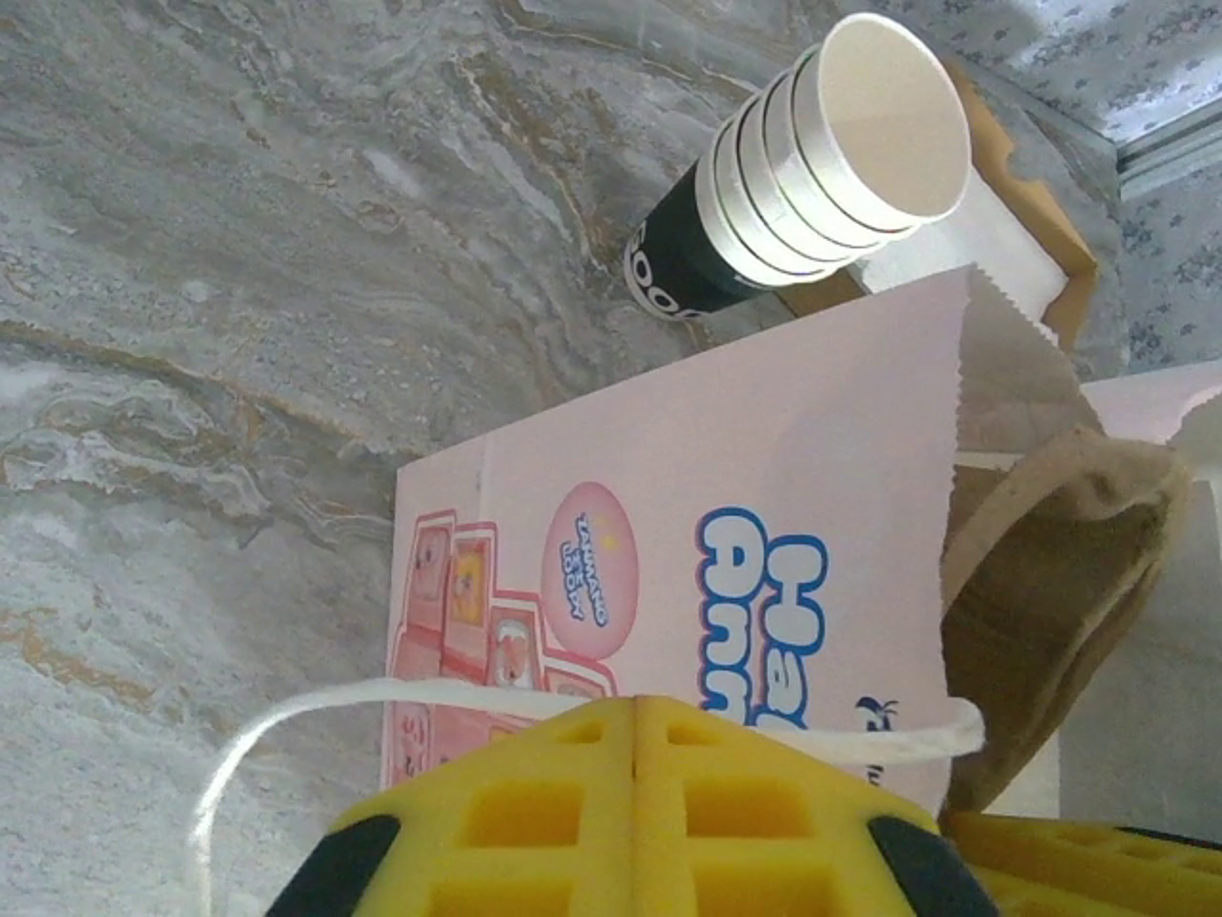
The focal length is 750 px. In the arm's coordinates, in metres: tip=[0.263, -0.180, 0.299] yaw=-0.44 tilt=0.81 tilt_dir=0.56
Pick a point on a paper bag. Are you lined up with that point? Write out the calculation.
Paper bag: at (711, 533)
Spot straight below the gripper: (318, 651)
Error right in the picture ≈ 0.031 m
Error up in the picture ≈ 0.030 m
Picture right, in the arm's axes = (cos(yaw), sin(yaw)) = (cos(-0.44), sin(-0.44)) = (0.905, -0.426)
Picture up, in the arm's axes = (-sin(yaw), cos(yaw)) = (0.426, 0.905)
Move = error right × picture right + error up × picture up = 0.031 × (0.905, -0.426) + 0.030 × (0.426, 0.905) = (0.041, 0.014) m
Target = tip + move = (0.263, -0.180) + (0.041, 0.014) = (0.304, -0.166) m
Distance to move = √(0.041² + 0.014²) = 0.043 m
Lined up (within 0.02 m)? 0.043 ≥ 0.02, so no
